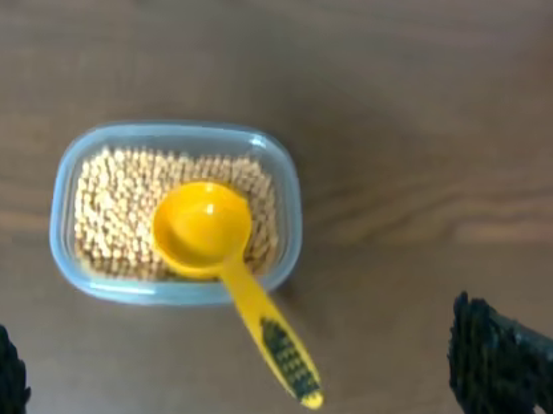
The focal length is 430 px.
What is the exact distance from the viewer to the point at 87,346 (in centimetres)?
29.6

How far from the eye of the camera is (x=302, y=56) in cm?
43.7

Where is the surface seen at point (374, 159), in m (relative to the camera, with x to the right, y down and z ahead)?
(0.087, -0.043, 0.408)

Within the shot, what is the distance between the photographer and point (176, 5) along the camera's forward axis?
42.7 centimetres

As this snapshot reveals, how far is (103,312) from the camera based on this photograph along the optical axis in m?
0.31

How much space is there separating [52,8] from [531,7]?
0.53 m

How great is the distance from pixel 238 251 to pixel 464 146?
0.28 m

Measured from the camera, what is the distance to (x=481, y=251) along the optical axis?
0.40 m

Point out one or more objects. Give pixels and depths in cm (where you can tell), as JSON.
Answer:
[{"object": "yellow scoop", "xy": [230, 271], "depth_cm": 26.3}, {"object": "clear tub", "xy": [64, 205]}]

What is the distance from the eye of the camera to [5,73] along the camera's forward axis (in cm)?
35.8

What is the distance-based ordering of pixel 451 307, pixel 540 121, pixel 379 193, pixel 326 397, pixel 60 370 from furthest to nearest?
pixel 540 121 > pixel 379 193 > pixel 451 307 > pixel 326 397 > pixel 60 370

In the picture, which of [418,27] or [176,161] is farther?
[418,27]

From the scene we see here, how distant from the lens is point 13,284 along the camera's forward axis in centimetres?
29.9

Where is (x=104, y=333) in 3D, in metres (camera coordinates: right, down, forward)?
(-0.126, 0.093, 0.302)

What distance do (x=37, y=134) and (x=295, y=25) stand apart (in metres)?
0.28

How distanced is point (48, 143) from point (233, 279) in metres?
0.21

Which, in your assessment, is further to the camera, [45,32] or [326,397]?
[45,32]

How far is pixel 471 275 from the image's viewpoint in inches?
15.16
